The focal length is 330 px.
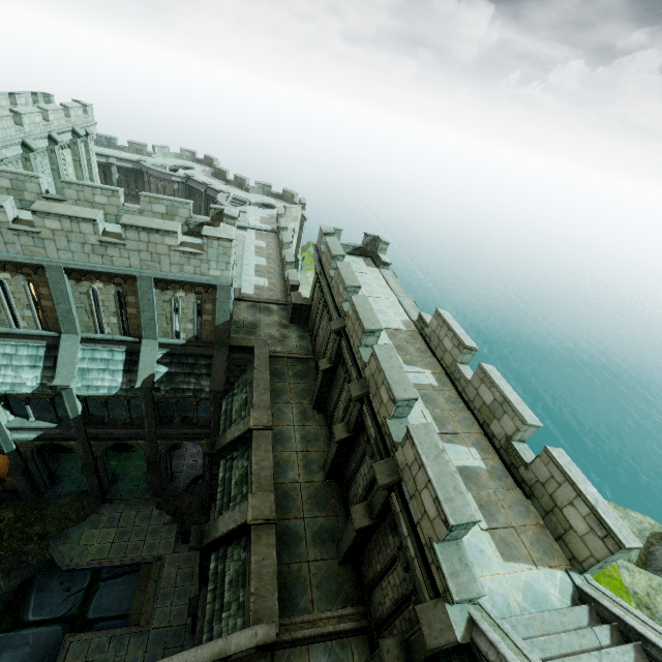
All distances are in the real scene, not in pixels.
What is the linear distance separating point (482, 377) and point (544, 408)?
55255 mm

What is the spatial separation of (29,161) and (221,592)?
26351 mm

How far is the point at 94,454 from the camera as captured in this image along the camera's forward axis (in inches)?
709

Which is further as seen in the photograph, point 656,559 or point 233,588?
point 656,559

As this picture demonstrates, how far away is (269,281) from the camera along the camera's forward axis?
2491 centimetres

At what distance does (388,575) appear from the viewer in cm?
852

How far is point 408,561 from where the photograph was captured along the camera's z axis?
7.26m

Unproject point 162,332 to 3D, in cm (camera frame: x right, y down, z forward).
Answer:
(-803, 7, 1580)

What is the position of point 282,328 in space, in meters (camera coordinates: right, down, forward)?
(-2.91, -0.16, 20.02)

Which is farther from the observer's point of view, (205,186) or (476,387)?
(205,186)

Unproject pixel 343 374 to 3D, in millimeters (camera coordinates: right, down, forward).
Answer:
(520, 1768, 13312)

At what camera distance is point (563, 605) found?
655 centimetres

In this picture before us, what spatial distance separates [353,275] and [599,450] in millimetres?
62412

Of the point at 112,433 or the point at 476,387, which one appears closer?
the point at 476,387

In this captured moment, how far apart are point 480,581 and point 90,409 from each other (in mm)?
20225

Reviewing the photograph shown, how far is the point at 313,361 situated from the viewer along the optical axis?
1823 cm

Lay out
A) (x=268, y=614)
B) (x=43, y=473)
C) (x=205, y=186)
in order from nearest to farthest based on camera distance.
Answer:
1. (x=268, y=614)
2. (x=43, y=473)
3. (x=205, y=186)

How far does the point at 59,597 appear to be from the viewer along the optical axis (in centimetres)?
1612

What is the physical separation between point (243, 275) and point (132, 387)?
11666 mm

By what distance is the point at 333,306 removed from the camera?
14.2m

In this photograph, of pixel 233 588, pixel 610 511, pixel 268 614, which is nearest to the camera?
pixel 610 511

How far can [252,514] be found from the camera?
10.3 metres

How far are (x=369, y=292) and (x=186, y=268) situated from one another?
8.27 meters
